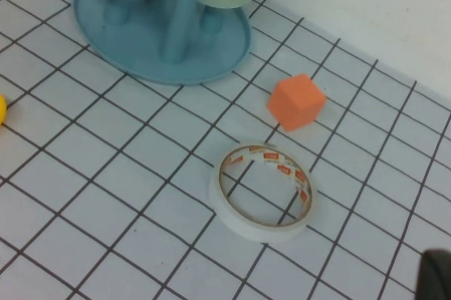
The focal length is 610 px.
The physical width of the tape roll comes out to 8.9 centimetres.
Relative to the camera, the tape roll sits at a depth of 54.8 centimetres.
